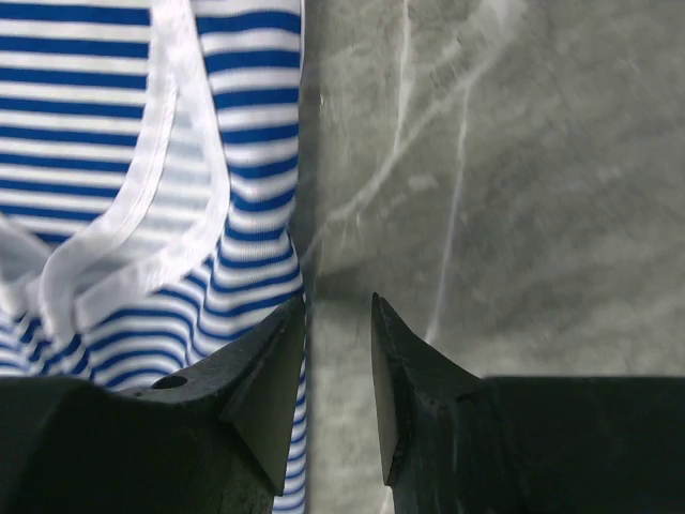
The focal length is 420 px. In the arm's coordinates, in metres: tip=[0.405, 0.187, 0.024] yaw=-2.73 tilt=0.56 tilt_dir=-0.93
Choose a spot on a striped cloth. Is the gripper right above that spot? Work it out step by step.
Striped cloth: pixel (148, 111)
Going straight down, the gripper lands at: (340, 297)
Gap right in the picture ≈ -0.063 m
Gap up in the picture ≈ 0.066 m
Picture right, in the arm's axes = (cos(yaw), sin(yaw)) = (cos(-2.73), sin(-2.73)) = (-0.916, -0.400)
Picture up, in the arm's axes = (-sin(yaw), cos(yaw)) = (0.400, -0.916)
Move = gap right × picture right + gap up × picture up = -0.063 × (-0.916, -0.400) + 0.066 × (0.400, -0.916) = (0.084, -0.035) m
Target = tip + move = (0.405, 0.187) + (0.084, -0.035) = (0.489, 0.152) m
Distance to move = √(0.084² + (-0.035)²) = 0.091 m
Lined up (within 0.02 m)? 0.091 ≥ 0.02, so no
